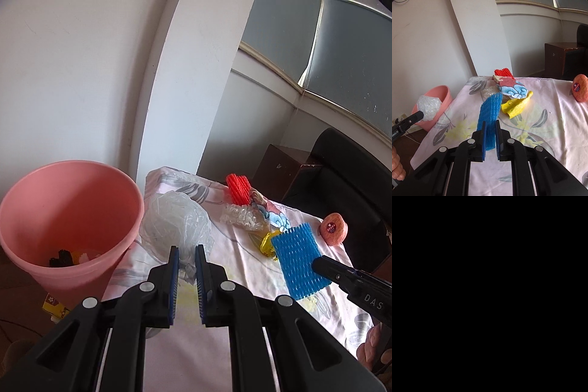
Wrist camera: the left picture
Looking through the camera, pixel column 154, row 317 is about 6.1 cm away.
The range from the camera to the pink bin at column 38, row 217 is 24.9 cm.
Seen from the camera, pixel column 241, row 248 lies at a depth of 28.8 cm.
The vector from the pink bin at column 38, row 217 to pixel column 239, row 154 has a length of 123.9 cm.
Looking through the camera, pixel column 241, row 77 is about 85.4 cm away.
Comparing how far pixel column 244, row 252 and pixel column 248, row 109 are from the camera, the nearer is pixel column 244, row 252.
